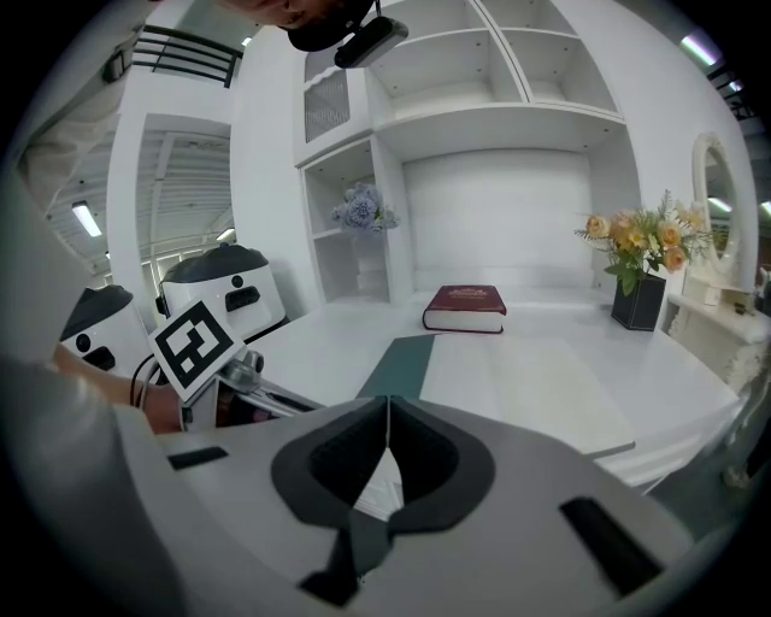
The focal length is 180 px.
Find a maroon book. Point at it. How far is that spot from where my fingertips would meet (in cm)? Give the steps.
Where the fingertips would meet: at (376, 396), depth ≈ 10.7 cm
Maroon book: at (475, 309), depth ≈ 32.3 cm
Forward = object depth - fingertip depth = 32.3 - 10.7 = 21.6 cm
Right of the fingertips ≈ 17.2 cm
Down from the fingertips ≈ -5.7 cm
Straight-line distance = √(forward² + right² + down²) = √(21.6² + 17.2² + (-5.7)²) = 28.2 cm
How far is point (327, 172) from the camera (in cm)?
52.9
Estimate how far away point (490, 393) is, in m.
0.181
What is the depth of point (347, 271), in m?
0.736
